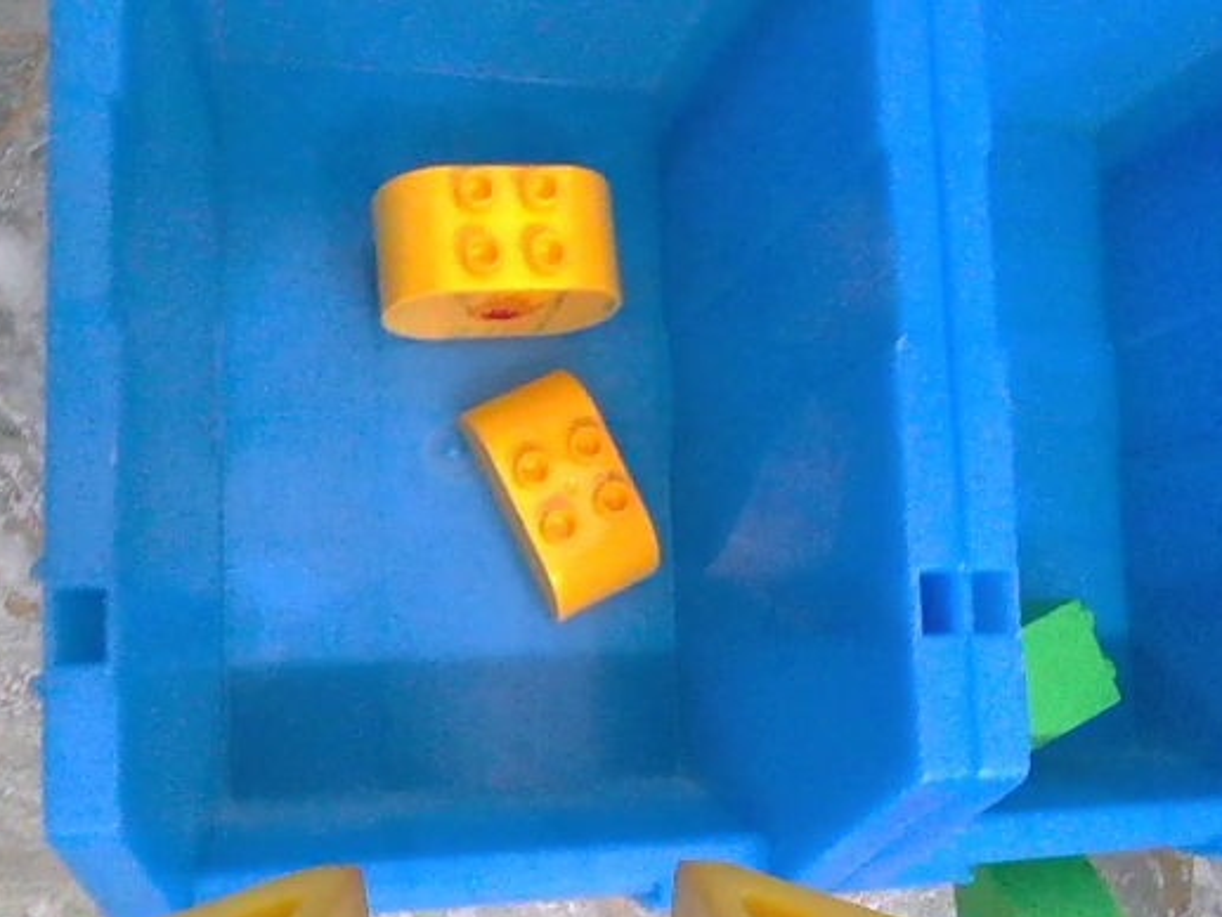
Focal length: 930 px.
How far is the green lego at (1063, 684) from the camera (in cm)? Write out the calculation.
True size ≈ 3.2 cm
Edge pixels: (1036, 617), (1080, 724)
Size in pixels = √((1080 − 1036)² + (724 − 617)²) = 116 px
Distance from the camera = focal length × true size ÷ size in pixels = 930 × 3.2 ÷ 116 = 25.7 cm
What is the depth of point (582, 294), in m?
0.232
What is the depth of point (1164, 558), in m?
0.280
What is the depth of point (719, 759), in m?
0.238
